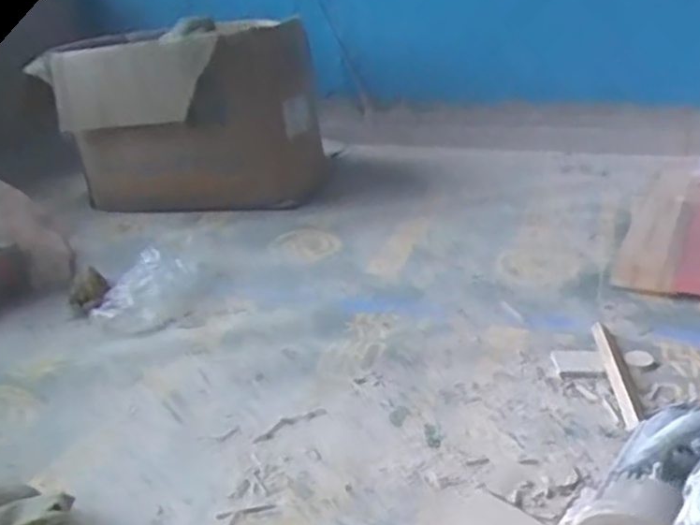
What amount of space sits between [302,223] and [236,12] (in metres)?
0.624

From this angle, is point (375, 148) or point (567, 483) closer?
point (567, 483)

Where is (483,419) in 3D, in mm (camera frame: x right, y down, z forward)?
(178, 210, 965)

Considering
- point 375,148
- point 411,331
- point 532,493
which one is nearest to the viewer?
point 532,493

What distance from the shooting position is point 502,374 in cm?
106.0

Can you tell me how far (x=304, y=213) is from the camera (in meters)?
1.618

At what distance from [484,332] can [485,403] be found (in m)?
0.182

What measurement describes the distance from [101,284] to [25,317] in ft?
0.440

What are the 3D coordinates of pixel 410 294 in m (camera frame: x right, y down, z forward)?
(0.109, 0.057, 1.301)

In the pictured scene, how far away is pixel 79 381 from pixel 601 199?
1229 millimetres

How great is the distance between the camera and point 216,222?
63.83 inches

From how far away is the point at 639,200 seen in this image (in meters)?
1.700

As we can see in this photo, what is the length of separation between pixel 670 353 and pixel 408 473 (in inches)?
18.63

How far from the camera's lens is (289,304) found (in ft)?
4.149

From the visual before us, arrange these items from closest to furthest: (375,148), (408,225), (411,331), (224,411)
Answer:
(224,411), (411,331), (408,225), (375,148)

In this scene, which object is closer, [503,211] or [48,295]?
[48,295]

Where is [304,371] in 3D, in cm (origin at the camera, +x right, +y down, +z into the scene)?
(-6.9, 16.4, 109.1)

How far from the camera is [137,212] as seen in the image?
1586 millimetres

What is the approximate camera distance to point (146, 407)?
3.352 feet

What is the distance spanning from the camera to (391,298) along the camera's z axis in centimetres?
128.3

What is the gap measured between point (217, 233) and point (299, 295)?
1.111 ft

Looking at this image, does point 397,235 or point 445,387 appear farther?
point 397,235

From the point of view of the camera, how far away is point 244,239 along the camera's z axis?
1517 millimetres
